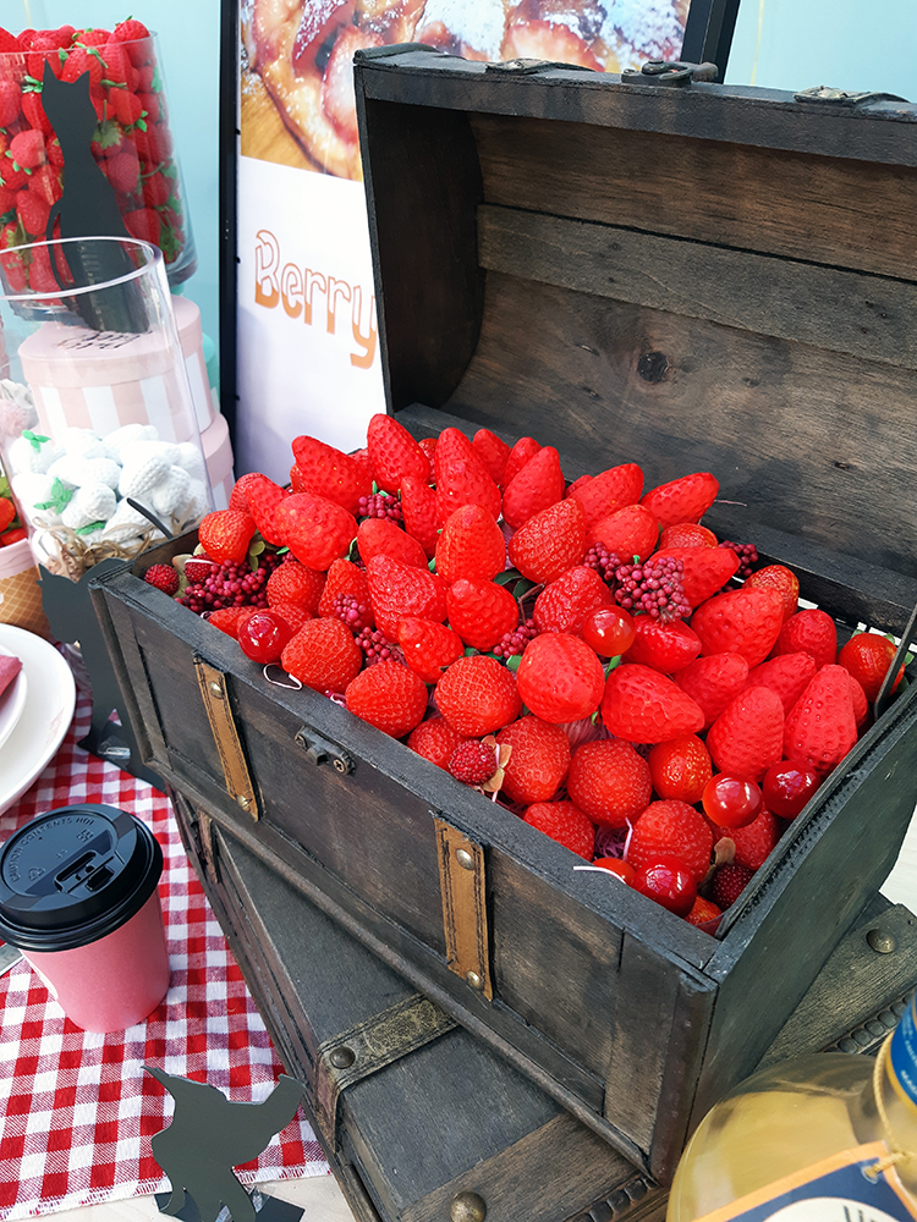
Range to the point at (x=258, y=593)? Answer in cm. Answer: 64.9 centimetres
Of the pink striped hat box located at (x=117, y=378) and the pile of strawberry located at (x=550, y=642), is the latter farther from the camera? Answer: No
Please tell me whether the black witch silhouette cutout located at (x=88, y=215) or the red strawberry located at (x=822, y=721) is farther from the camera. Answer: The black witch silhouette cutout
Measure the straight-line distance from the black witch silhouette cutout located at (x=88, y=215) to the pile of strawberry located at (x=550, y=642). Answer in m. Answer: 0.603 metres
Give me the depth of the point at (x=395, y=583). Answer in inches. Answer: 22.5 inches
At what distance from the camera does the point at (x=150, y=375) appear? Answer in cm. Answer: 84.9 centimetres
